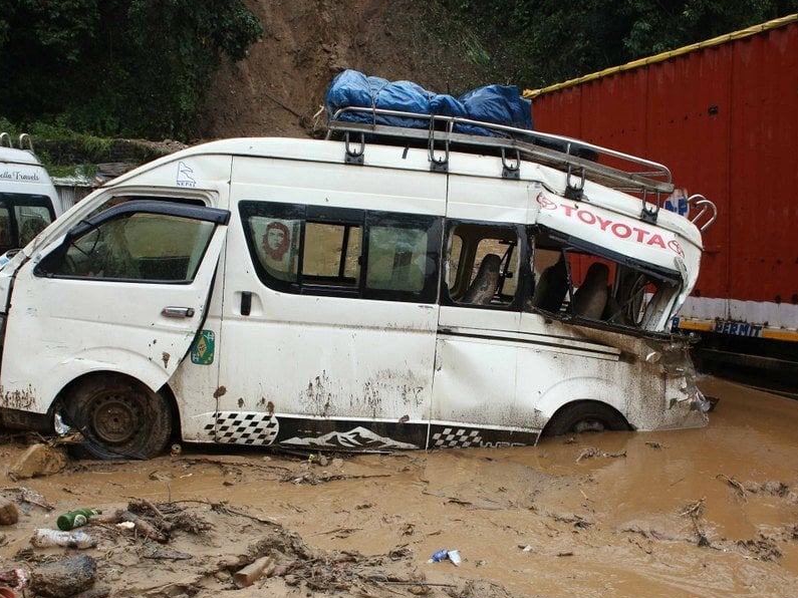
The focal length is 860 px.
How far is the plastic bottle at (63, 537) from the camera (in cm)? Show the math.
Edge pixels: (31, 537), (94, 540)
Real size ≈ 31.7 cm
Apparent size = sqrt((94 - 31)^2 + (540 - 537)^2) = 63 px
Distance from the camera = focal length * real size / apparent size = 860 * 31.7 / 63 = 432.7 cm
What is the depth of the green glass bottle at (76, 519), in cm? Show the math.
Edge pixels: (56, 525), (101, 511)
Real size ≈ 25.4 cm
Apparent size = sqrt((101 - 56)^2 + (525 - 511)^2) = 47 px
Distance from the camera = focal length * real size / apparent size = 860 * 25.4 / 47 = 464.8 cm
